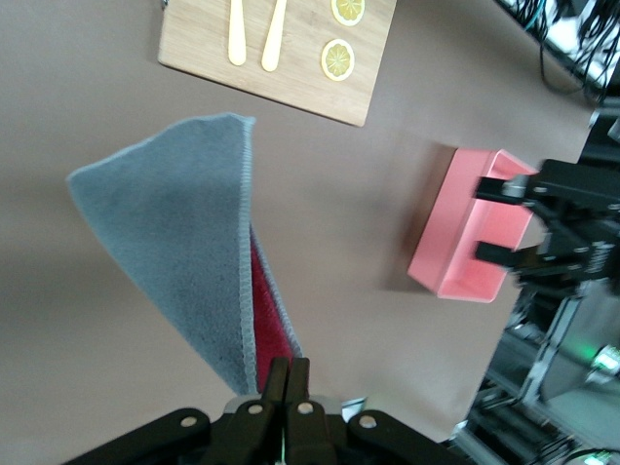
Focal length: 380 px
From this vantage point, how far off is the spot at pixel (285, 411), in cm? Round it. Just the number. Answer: 12
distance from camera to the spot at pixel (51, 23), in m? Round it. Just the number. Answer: 0.41
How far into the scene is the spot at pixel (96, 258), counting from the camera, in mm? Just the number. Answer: 508
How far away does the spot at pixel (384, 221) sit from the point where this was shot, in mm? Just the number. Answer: 795
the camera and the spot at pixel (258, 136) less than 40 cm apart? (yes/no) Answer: no
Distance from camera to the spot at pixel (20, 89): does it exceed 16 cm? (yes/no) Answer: yes
